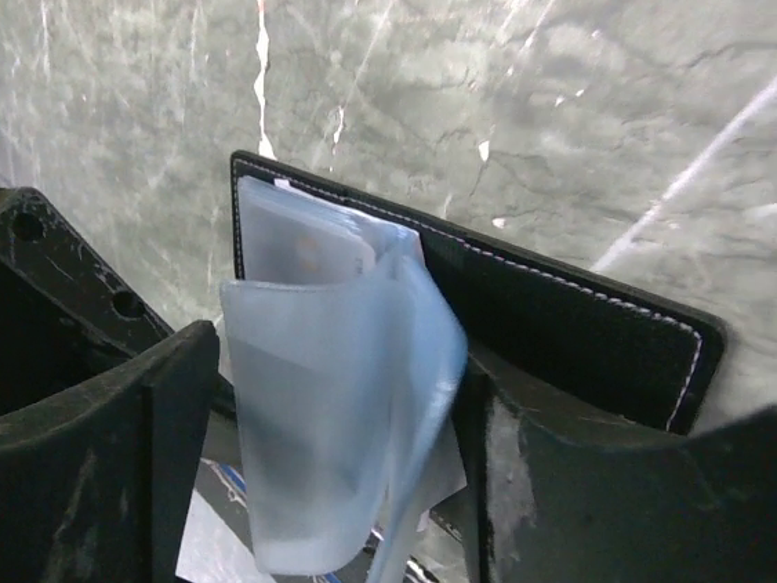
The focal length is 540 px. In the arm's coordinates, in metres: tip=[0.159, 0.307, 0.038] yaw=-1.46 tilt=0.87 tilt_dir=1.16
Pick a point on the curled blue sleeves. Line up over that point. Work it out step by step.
Curled blue sleeves: at (336, 493)
Going straight down, the gripper lands at: (334, 328)
Gap right in the image ~ 0.016 m
Gap up in the image ~ -0.041 m
Image right, in the arm's axes = (cos(yaw), sin(yaw)) = (cos(-1.46), sin(-1.46)) = (0.111, -0.994)
Image up, in the arm's axes = (-sin(yaw), cos(yaw)) = (0.994, 0.111)
Move = gap right * image right + gap up * image up = 0.016 * (0.111, -0.994) + (-0.041) * (0.994, 0.111) = (-0.039, -0.020) m
Target = tip + move = (0.159, 0.307) + (-0.039, -0.020) = (0.120, 0.287) m
Length of the move = sqrt((-0.039)**2 + (-0.020)**2) = 0.044 m
Lined up before moving (within 0.02 m)? 0.044 >= 0.02, so no
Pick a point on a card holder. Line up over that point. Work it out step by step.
Card holder: at (570, 306)
Going straight down, the gripper lands at: (334, 328)
Gap right in the image ~ 0.053 m
Gap up in the image ~ 0.021 m
Image right, in the arm's axes = (cos(yaw), sin(yaw)) = (cos(-1.46), sin(-1.46)) = (0.111, -0.994)
Image up, in the arm's axes = (-sin(yaw), cos(yaw)) = (0.994, 0.111)
Move = gap right * image right + gap up * image up = 0.053 * (0.111, -0.994) + 0.021 * (0.994, 0.111) = (0.027, -0.050) m
Target = tip + move = (0.159, 0.307) + (0.027, -0.050) = (0.186, 0.257) m
Length of the move = sqrt(0.027**2 + (-0.050)**2) = 0.057 m
Lined up before moving (within 0.02 m)? 0.057 >= 0.02, so no
